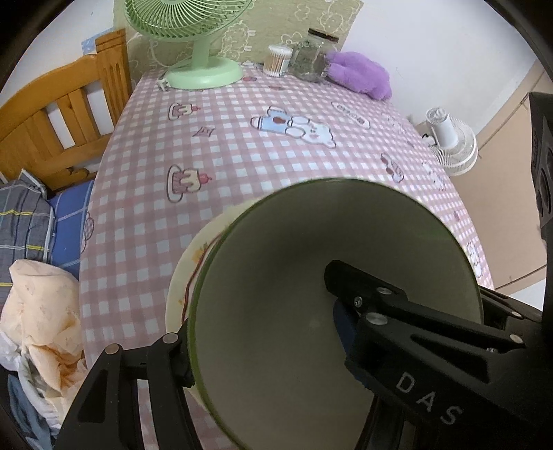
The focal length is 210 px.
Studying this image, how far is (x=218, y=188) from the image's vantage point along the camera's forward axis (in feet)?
0.720

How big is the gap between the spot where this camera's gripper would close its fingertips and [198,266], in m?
0.059

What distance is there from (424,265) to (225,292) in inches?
3.85

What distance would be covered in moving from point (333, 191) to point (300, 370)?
9.5 cm

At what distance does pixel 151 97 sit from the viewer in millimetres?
265

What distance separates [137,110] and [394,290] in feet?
1.332

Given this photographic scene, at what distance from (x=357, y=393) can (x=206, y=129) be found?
12.92 inches

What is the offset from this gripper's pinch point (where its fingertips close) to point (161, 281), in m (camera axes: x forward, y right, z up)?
(0.036, -0.104, 0.000)

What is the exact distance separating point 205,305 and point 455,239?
0.382ft

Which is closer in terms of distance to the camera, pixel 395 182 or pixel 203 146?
pixel 203 146

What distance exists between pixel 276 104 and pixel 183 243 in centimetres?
29.2

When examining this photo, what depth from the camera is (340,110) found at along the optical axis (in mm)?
368

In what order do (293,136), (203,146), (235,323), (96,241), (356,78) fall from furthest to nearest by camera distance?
(356,78)
(293,136)
(203,146)
(96,241)
(235,323)

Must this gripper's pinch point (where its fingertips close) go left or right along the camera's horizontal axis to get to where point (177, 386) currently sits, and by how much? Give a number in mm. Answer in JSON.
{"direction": "left", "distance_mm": 34}

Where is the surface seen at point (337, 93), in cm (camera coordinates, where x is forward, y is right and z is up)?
(40.4, 13.9, 35.2)

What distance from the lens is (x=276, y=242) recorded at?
0.095 m

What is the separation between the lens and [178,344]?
0.242 feet

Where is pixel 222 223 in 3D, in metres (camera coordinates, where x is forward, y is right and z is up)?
(0.158, -0.043, 0.014)

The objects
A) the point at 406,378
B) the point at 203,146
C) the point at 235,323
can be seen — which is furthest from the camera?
the point at 203,146

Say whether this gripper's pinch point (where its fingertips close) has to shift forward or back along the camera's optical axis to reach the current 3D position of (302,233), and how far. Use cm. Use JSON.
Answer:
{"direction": "back", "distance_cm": 3.0}

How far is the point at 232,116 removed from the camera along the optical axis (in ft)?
0.909

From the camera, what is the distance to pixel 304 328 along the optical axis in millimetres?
112

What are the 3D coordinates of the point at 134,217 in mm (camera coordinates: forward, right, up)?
(182, -149, 26)

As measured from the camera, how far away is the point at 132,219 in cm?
18.0

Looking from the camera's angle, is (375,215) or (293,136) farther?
(293,136)

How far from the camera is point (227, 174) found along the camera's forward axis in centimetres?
23.0

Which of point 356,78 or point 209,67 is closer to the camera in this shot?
point 209,67
